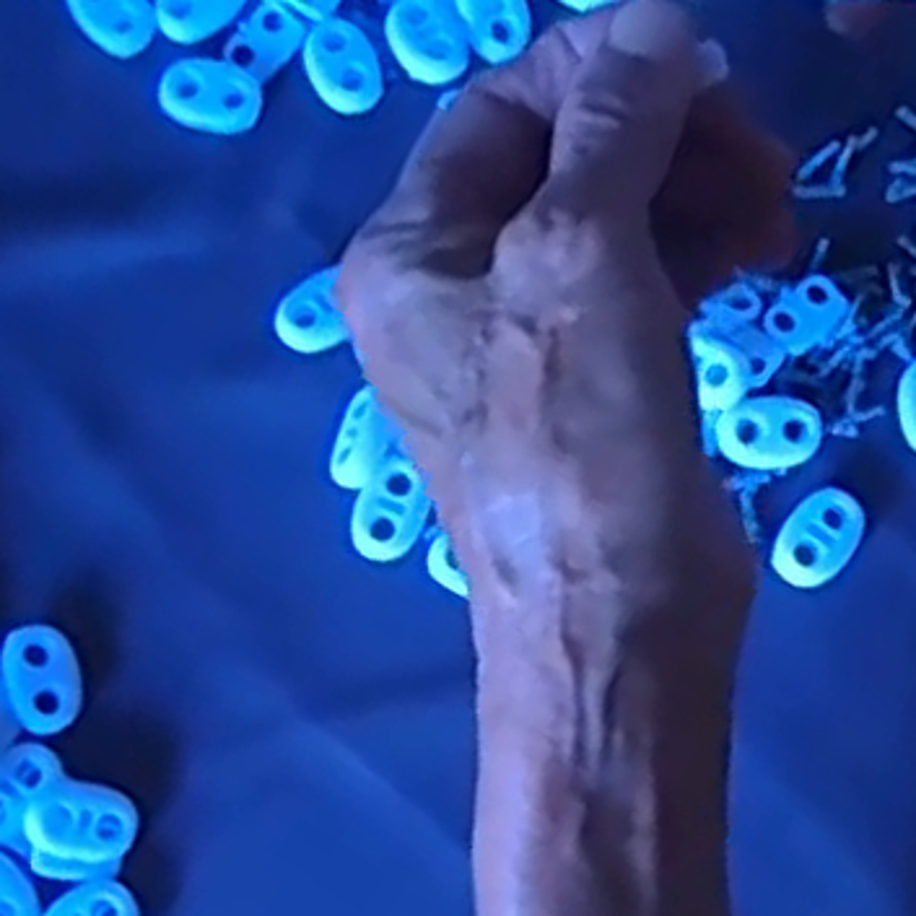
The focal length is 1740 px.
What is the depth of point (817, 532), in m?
0.371
